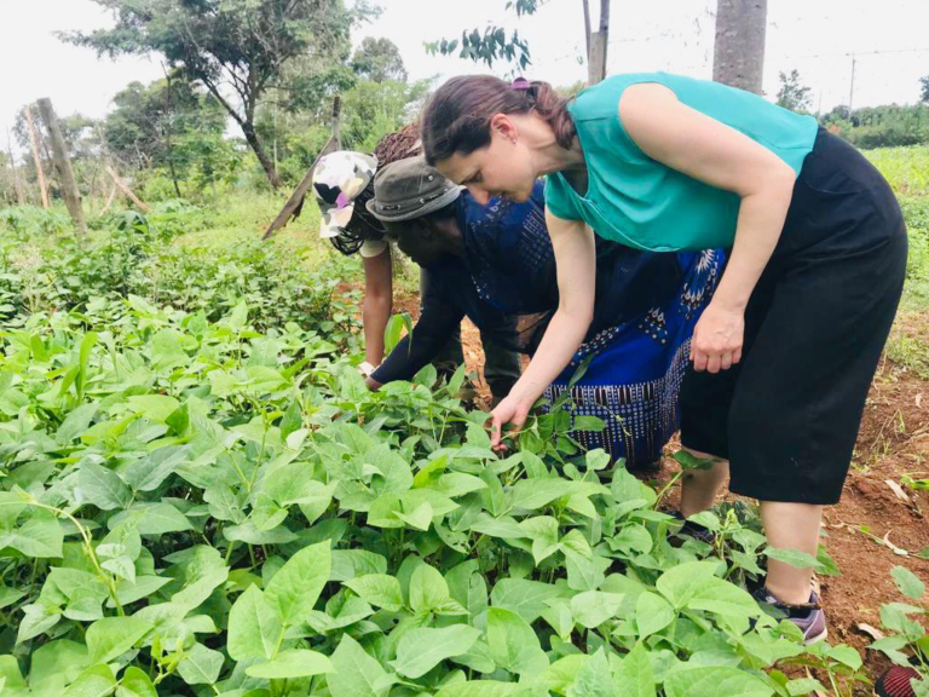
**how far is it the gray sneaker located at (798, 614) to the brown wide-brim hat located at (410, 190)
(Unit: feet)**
4.6

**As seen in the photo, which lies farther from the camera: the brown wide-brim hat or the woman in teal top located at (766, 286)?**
brown wide-brim hat

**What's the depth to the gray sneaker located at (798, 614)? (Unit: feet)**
6.7

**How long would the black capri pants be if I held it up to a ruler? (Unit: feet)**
2.4

